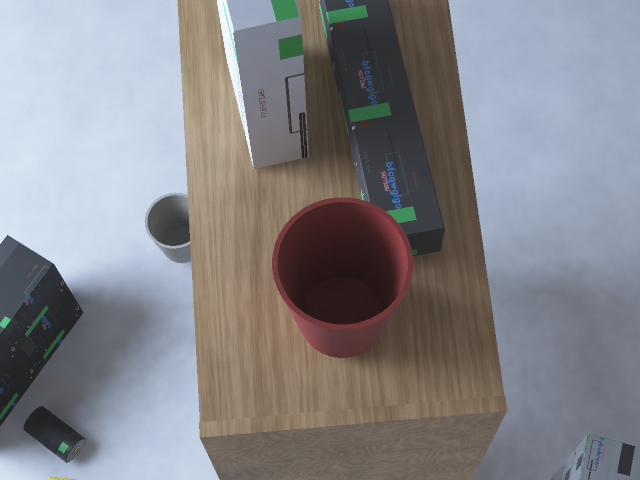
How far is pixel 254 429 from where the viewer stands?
772mm

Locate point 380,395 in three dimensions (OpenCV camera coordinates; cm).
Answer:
(3.7, 9.5, 77.9)

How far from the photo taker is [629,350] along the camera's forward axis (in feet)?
4.74

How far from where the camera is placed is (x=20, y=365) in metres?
1.38

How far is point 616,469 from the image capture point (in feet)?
3.84

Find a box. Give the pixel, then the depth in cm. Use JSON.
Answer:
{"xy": [267, 76], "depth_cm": 72.4}

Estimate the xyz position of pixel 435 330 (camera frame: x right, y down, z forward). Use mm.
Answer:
(72, 56, 794)

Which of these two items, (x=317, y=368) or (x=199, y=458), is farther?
(x=199, y=458)

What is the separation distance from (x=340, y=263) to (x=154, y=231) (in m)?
0.70

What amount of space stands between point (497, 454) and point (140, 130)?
572mm

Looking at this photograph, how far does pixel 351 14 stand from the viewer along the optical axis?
831 mm

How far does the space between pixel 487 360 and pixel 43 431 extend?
73.6 centimetres

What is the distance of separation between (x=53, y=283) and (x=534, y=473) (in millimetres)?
556

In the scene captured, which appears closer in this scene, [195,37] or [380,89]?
[380,89]

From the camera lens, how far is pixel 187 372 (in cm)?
144.3

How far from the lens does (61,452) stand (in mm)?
1383

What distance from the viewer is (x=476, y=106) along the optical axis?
1558 mm

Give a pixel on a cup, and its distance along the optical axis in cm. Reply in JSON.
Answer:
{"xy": [170, 226], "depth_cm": 149.3}
